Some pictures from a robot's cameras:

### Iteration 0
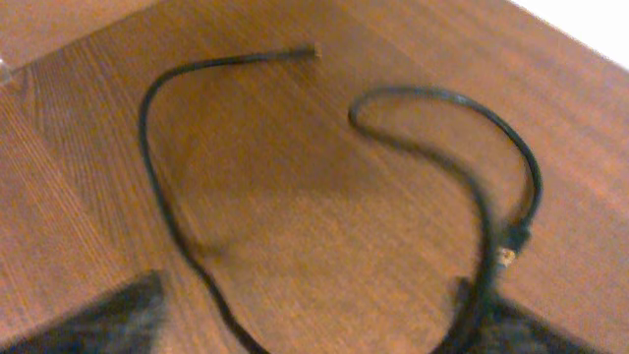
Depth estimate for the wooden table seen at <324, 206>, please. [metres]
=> Around 0.228 meters.

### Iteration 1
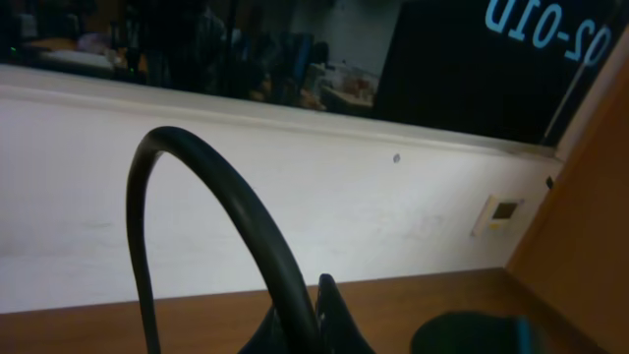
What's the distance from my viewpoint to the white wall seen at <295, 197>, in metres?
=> Around 0.616 meters.
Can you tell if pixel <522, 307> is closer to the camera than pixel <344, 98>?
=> No.
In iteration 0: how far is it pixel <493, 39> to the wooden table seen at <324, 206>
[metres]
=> Around 0.246 meters.

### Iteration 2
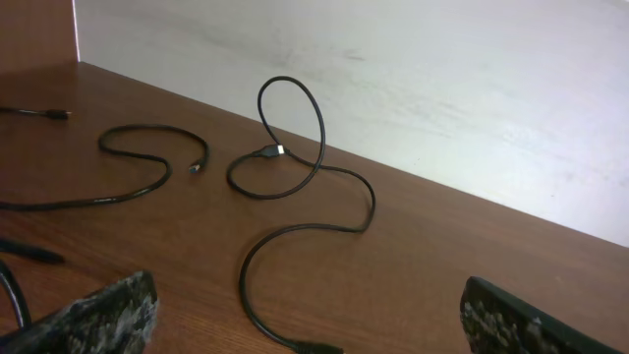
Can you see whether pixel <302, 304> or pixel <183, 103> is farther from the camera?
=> Pixel <183, 103>.
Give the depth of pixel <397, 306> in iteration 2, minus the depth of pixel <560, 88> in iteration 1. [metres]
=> -0.504 meters.
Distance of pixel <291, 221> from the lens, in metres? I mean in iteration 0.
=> Around 0.222 meters.
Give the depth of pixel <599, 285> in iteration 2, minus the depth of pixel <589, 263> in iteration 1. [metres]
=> -0.330 meters.
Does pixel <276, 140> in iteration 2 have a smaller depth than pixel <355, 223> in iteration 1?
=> Yes.
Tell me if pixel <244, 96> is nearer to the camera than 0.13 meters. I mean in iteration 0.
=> No.
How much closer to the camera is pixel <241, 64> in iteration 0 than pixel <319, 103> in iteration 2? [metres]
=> 0.313 meters.
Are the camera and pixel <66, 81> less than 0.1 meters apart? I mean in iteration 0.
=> No.
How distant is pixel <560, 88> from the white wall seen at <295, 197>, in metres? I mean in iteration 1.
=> Around 0.775 meters.
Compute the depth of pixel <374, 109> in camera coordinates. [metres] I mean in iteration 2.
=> Around 0.589 meters.
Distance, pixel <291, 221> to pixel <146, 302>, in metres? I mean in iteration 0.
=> Around 0.143 meters.
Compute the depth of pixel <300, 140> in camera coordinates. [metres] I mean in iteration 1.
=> Around 0.566 meters.
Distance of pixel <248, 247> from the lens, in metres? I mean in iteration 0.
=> Around 0.212 meters.
